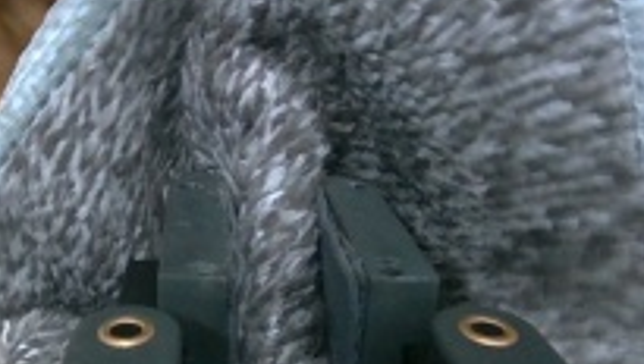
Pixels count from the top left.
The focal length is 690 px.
Distance of the surface at [353, 334] from the lens? (in m)

about 0.080 m

Could you check if the surface at [296, 337] is closer to the camera than 0.04 m?

nope

I want to know how far the surface at [541, 83] is from the camera. (in m)

about 0.094 m

Report the depth value at the surface at [318, 243]. (in m)

about 0.094 m

